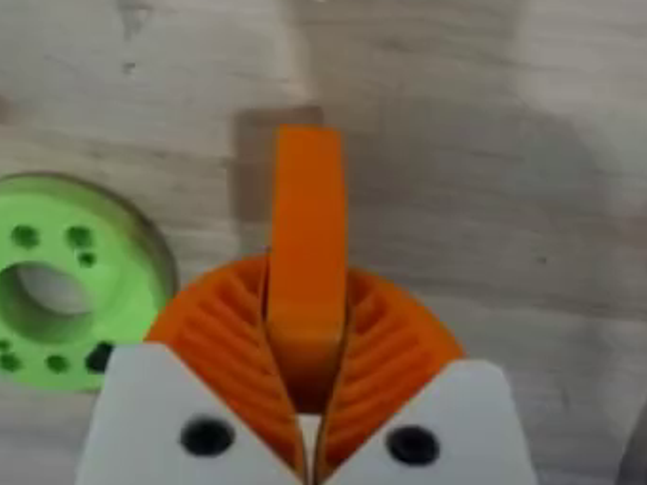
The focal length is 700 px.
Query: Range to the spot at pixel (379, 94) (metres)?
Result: 0.235 meters
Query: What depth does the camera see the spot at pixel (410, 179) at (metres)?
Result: 0.251 meters
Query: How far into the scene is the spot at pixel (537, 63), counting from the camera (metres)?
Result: 0.231 meters
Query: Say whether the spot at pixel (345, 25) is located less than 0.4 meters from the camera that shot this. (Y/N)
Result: Y
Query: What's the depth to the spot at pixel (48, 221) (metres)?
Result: 0.234 meters
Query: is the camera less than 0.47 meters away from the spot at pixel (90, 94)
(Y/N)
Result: Y
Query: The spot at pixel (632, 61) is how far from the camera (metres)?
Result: 0.231 meters
